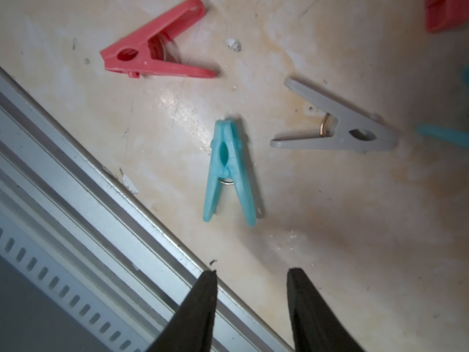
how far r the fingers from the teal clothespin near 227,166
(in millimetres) Roughly 56 millimetres
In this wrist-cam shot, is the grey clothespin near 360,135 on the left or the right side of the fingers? Right
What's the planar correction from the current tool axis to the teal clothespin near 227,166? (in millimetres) 13 millimetres left, 44 millimetres up
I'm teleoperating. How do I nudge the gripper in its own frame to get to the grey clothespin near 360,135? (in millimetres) 55 millimetres right, 60 millimetres up, 34 millimetres forward
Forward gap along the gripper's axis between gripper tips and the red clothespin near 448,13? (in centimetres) Roughly 3.1 centimetres
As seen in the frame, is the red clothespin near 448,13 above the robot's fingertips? Yes
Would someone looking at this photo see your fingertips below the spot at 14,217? Yes
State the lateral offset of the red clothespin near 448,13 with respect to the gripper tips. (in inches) 3.0 inches right
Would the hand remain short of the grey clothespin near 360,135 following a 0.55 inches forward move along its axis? Yes
